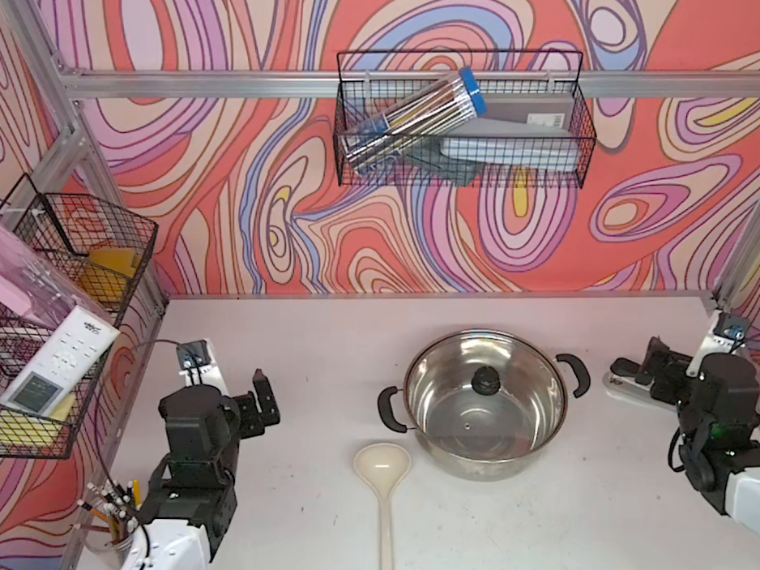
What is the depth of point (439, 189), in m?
1.083
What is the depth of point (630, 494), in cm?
94.7
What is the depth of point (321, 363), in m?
1.310
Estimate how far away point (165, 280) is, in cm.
122.1
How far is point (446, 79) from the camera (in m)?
0.815
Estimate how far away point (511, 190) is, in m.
1.095
